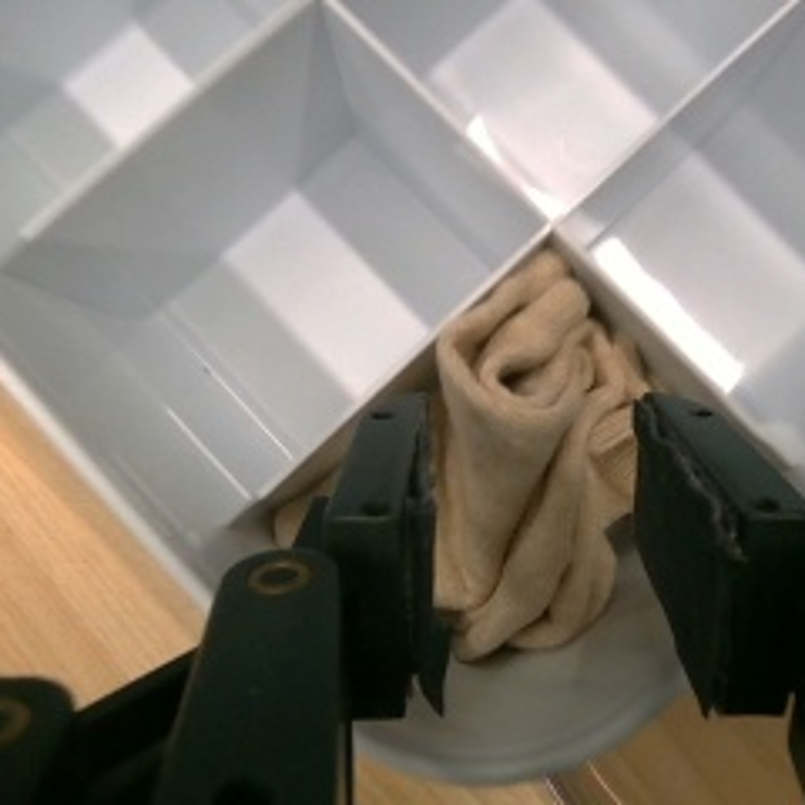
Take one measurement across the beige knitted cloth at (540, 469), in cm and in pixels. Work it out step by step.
True span ~ 7.2 cm
Edges: (540, 253), (540, 645)
Span in pixels = 645 - 253 = 392 px
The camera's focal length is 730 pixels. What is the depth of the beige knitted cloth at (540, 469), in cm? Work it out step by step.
Distance from the camera = focal length * true span / span in pixels = 730 * 7.2 / 392 = 13.4 cm
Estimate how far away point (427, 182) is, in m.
0.167
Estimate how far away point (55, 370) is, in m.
0.116
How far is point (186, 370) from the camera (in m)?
0.175
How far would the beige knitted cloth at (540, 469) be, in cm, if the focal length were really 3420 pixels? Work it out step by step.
Distance from the camera = focal length * true span / span in pixels = 3420 * 7.2 / 392 = 62.8 cm
